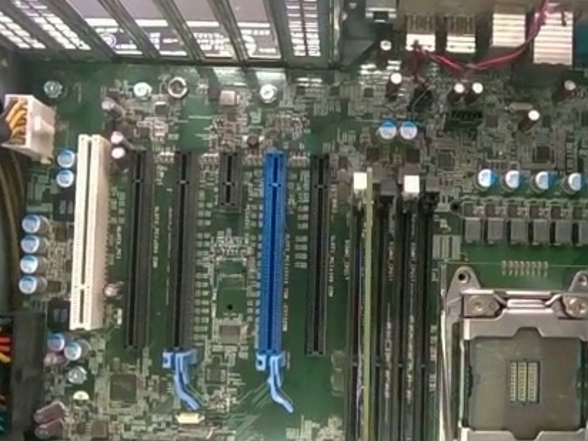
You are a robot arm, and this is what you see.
Euclidean distance the spot at pixel 567,56 to the CPU socket seen at 531,386 ... 14.5 centimeters.
camera depth of the ram seen at 367,321 ... 24.9 centimeters.
camera depth of the CPU socket seen at 531,386 ... 24.3 centimeters.
